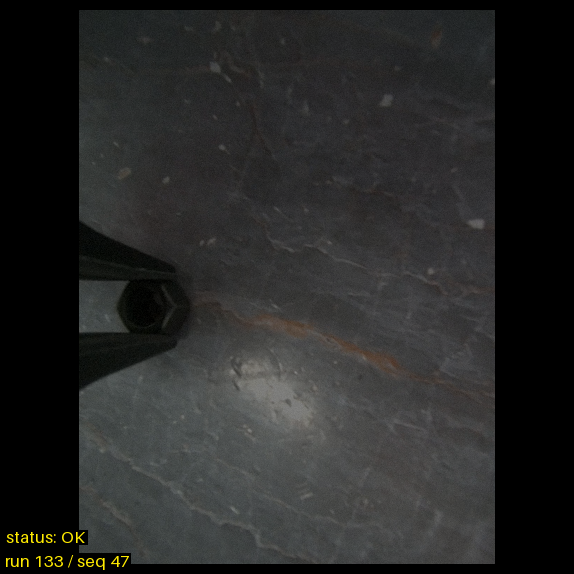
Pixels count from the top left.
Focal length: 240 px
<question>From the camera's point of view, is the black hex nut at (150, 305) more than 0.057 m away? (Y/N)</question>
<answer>Y</answer>
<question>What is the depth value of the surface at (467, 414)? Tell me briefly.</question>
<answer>Somewhere near 0.077 m.</answer>
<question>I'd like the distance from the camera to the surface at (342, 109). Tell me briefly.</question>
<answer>Roughly 0.092 m from the viewpoint.</answer>
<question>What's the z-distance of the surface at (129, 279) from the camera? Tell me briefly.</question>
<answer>Roughly 0.076 m.</answer>
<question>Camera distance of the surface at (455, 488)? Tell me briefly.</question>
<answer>The depth is 0.076 m.</answer>
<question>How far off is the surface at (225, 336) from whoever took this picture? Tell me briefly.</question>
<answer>Somewhere near 0.095 m.</answer>
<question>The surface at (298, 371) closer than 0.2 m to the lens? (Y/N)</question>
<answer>Y</answer>
